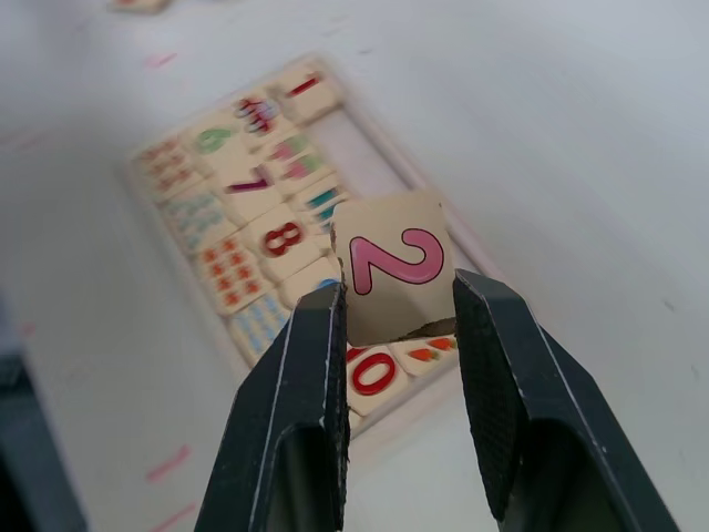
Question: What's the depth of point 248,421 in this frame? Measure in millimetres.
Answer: 60 mm

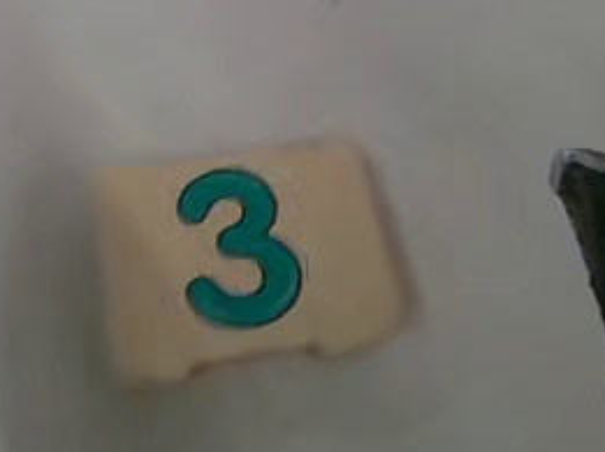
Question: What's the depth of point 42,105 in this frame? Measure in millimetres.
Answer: 123 mm

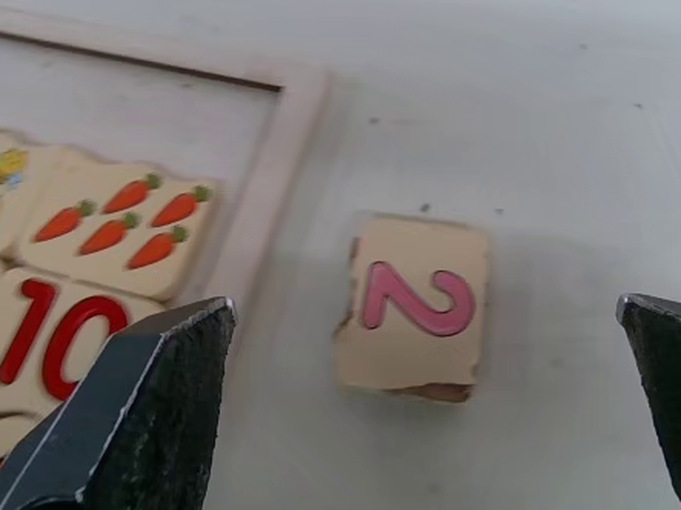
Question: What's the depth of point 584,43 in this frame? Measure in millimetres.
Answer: 143 mm

